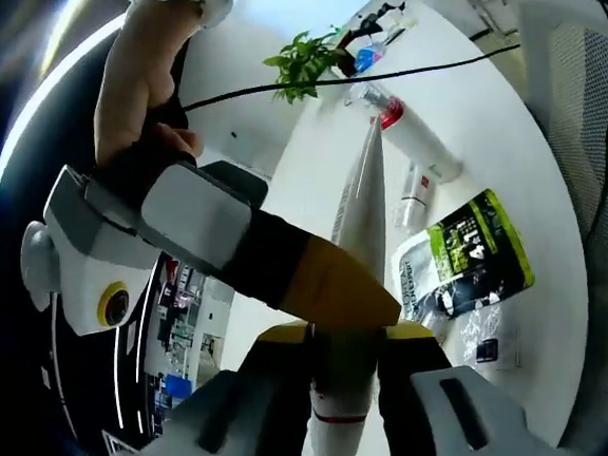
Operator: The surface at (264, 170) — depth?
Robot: about 356.2 cm
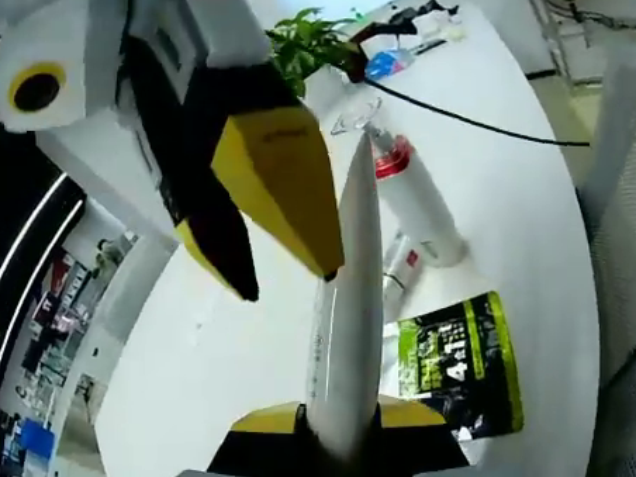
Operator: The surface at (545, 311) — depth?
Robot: about 17.7 cm
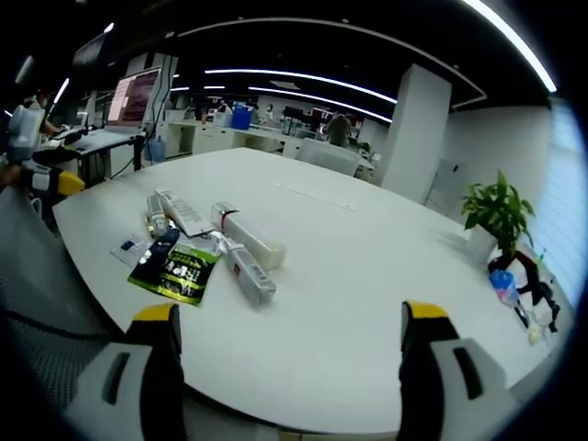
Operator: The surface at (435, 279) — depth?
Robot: about 34.2 cm
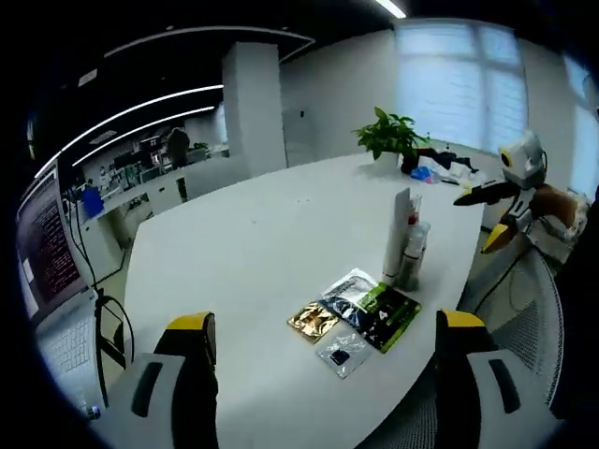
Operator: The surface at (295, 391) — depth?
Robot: about 19.6 cm
